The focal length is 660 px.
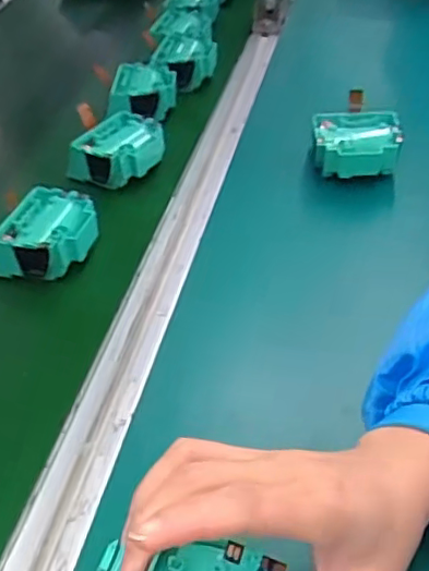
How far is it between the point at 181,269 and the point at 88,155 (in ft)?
0.523

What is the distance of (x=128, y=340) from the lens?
0.465 m

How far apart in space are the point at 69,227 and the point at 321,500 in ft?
1.124

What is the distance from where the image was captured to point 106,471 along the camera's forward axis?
0.384 meters

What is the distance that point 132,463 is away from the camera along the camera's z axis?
0.937 m

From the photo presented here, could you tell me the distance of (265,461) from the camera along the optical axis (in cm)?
25.2

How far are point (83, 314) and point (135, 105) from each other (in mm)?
234

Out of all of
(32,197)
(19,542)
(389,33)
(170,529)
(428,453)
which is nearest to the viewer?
(170,529)

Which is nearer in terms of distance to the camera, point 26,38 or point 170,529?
point 170,529

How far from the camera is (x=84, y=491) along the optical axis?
37.4cm

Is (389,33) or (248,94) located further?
(389,33)

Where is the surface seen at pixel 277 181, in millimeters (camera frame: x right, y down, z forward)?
(87, -143, 908)

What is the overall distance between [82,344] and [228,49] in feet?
1.306

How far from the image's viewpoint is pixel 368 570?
0.802ft

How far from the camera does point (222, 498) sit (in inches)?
8.40

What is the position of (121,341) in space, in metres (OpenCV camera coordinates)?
(-0.065, 0.040, 0.464)

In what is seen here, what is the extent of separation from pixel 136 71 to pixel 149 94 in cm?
4.3

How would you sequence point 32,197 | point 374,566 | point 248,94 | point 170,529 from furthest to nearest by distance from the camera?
1. point 248,94
2. point 32,197
3. point 374,566
4. point 170,529

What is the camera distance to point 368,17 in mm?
883

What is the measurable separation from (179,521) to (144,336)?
271mm

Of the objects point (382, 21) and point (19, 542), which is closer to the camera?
point (19, 542)

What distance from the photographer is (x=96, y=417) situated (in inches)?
16.23

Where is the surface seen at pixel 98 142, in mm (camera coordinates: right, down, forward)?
(-107, -132, 612)
